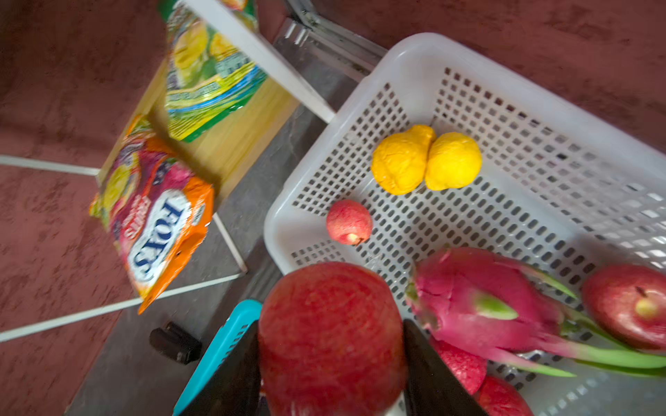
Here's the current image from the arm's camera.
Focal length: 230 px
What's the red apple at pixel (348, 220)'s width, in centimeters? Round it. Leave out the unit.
6
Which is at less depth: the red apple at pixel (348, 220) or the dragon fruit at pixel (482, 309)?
dragon fruit
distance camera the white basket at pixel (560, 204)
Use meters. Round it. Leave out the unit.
0.22
